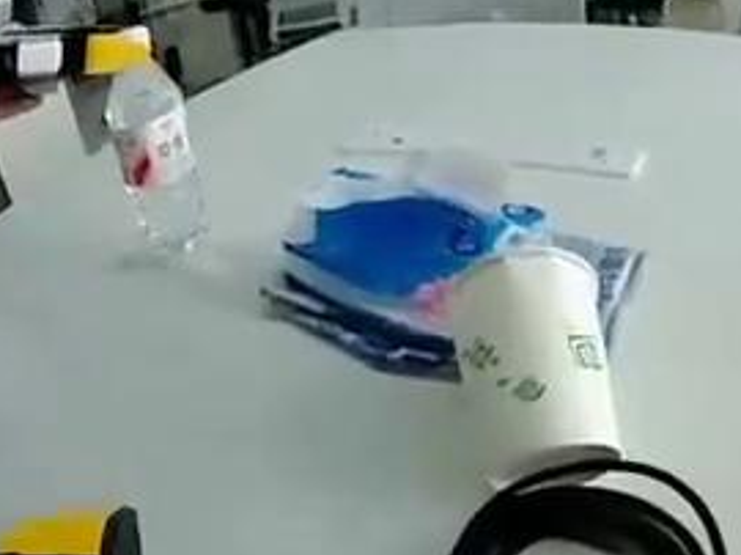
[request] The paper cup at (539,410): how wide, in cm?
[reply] roughly 5.6 centimeters
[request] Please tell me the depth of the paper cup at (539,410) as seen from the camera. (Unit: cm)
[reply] roughly 20.0 centimeters
